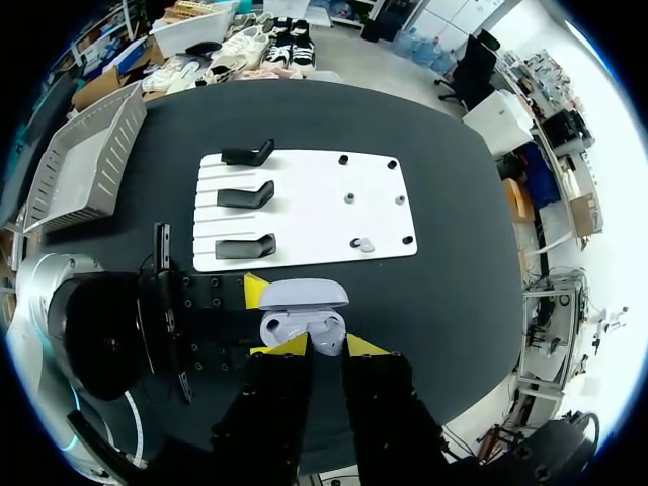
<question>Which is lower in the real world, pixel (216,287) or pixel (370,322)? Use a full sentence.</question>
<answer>The one that's lower is pixel (370,322).</answer>
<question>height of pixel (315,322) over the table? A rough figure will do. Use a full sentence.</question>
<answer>Measured up from the table, pixel (315,322) is at 151 mm.</answer>
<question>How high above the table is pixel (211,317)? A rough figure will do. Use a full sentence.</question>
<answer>Pixel (211,317) is 118 mm above the table.</answer>
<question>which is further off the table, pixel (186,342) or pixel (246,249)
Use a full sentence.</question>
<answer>Of pixel (186,342) and pixel (246,249), pixel (186,342) is higher.</answer>
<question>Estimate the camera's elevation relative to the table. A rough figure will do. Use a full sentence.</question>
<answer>The lens's height over the table is 259 mm.</answer>
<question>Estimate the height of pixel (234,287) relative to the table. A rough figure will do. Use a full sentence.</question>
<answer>Pixel (234,287) is 130 mm above the table.</answer>
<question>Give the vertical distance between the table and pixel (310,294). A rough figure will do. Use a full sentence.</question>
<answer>Measured up from the table, pixel (310,294) is at 152 mm.</answer>
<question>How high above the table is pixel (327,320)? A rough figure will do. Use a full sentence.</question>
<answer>Relative to the table, the height of pixel (327,320) is 152 mm.</answer>
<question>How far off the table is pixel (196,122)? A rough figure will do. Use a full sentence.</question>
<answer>Pixel (196,122) is 0 mm above the table.</answer>
